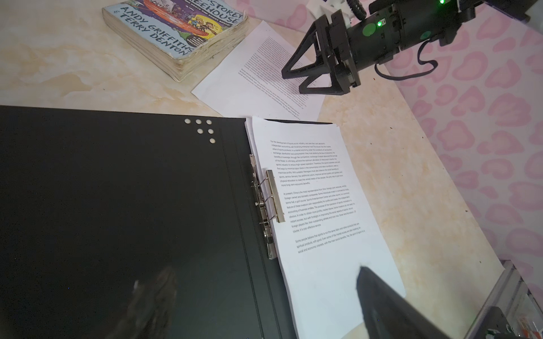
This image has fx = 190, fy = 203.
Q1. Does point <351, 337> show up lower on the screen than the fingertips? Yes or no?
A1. Yes.

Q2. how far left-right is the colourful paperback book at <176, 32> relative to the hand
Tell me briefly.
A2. For the colourful paperback book at <176, 32>: 5.1 inches left.

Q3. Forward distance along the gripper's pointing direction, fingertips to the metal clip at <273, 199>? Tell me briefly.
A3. Around 5.8 inches forward.

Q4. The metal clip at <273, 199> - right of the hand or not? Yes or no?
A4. Yes

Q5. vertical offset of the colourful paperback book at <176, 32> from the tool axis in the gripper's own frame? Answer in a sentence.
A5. You need 5.3 inches up.

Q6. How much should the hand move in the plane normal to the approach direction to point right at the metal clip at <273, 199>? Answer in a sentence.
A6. The alignment correction needed for the metal clip at <273, 199> in the gripper frame is 0.5 inches right and 2.3 inches down.

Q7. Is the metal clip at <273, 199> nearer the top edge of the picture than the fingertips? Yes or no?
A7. Yes.

